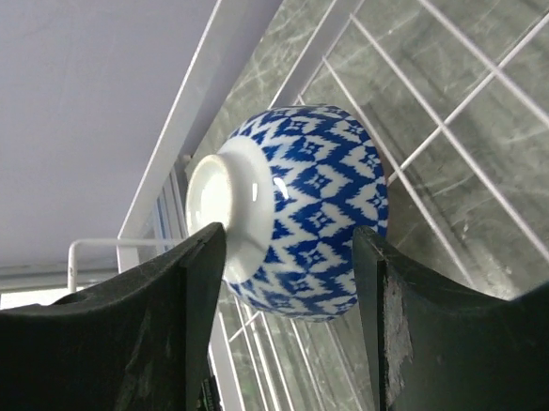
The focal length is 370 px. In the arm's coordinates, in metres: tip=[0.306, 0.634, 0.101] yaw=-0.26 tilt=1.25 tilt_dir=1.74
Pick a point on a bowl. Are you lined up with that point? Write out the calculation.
Bowl: pixel (315, 197)
Going straight down, the gripper lands at: (295, 226)
Error right in the picture ≈ 0.006 m
Error up in the picture ≈ 0.012 m
Picture right, in the arm's axes = (cos(yaw), sin(yaw)) = (cos(-0.26), sin(-0.26)) = (0.966, -0.257)
Picture up, in the arm's axes = (-sin(yaw), cos(yaw)) = (0.257, 0.966)
Move = error right * picture right + error up * picture up = 0.006 * (0.966, -0.257) + 0.012 * (0.257, 0.966) = (0.009, 0.010) m
Target = tip + move = (0.306, 0.634) + (0.009, 0.010) = (0.315, 0.644) m
Distance to move = sqrt(0.009^2 + 0.010^2) = 0.013 m
Lined up (within 0.02 m)? 0.013 < 0.02, so yes
